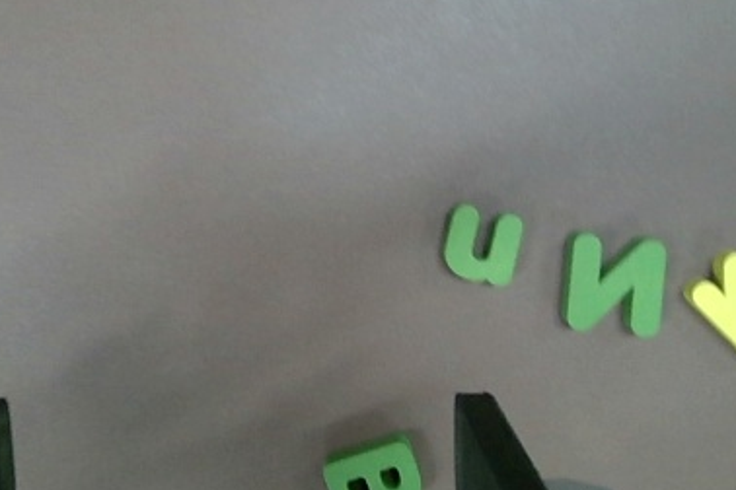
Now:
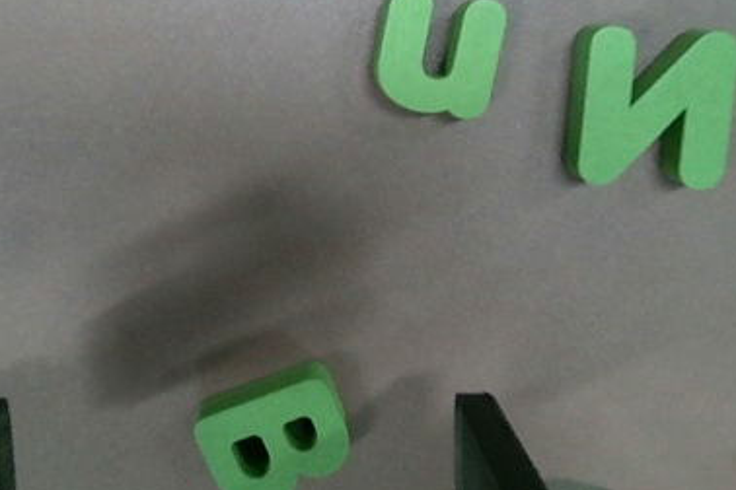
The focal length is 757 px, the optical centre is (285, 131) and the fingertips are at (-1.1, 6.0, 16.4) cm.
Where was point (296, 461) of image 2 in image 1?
out of view
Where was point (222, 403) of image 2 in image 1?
[340, 455]
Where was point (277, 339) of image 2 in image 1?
[377, 417]
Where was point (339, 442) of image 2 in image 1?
[415, 485]
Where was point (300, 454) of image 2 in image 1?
out of view
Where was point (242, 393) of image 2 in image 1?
[353, 449]
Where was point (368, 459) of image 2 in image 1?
out of view
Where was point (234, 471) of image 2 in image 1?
out of view
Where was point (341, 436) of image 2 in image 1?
[416, 481]
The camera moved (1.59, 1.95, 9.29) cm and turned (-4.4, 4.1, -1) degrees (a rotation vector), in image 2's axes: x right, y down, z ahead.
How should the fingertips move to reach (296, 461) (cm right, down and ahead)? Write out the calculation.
Same point in image 1: out of view, so can't triangulate
Estimated depth ≈ 14.6 cm
Right of the camera = (x - centre x) × depth / focal length = (296 - 285) × 14.6 / 757 = 0.2 cm
Down from the camera = (y - centre y) × depth / focal length = (461 - 131) × 14.6 / 757 = 6.4 cm
From the fingertips = (right, down, depth) - fingertips = (0.2, 6.4, 14.6) - (-1.1, 6.0, 16.4) = (1.3, 0.4, -1.8) cm
Would the fingertips close on that exact spot? yes
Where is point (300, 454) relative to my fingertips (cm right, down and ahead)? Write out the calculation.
Same point in image 1: out of view, so can't triangulate
Estimated depth ≈ 14.6 cm
Right of the camera = (x - centre x) × depth / focal length = (300 - 285) × 14.6 / 757 = 0.3 cm
Down from the camera = (y - centre y) × depth / focal length = (454 - 131) × 14.6 / 757 = 6.2 cm
From the fingertips = (right, down, depth) - fingertips = (0.3, 6.2, 14.6) - (-1.1, 6.0, 16.4) = (1.4, 0.2, -1.8) cm
Would the fingertips close on that exact spot? yes
